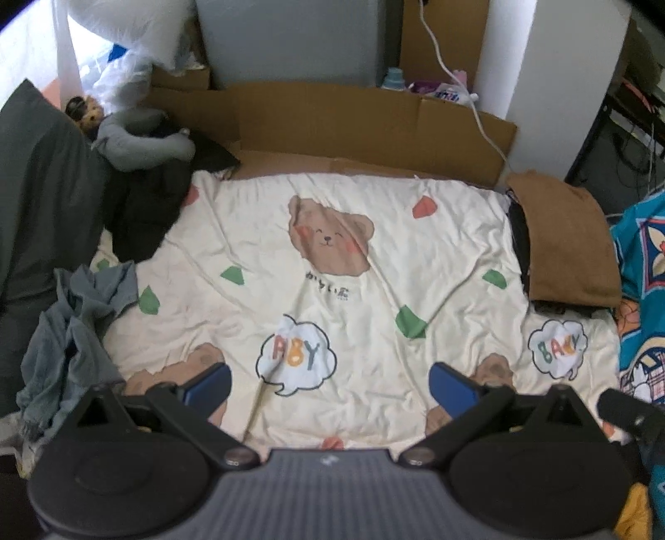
Is point (308, 438) at a shallower depth than the bed sheet near (374, 265)? (Y/N)
Answer: Y
Along the viewing direction, how far away is point (443, 47) in mm?
Answer: Depth: 659 mm.
Along the viewing direction, how far away is point (504, 361) in mm?
Answer: Roughly 489 mm.
At what distance from the camera does point (182, 80) appear in mm?
Answer: It's 643 mm away.
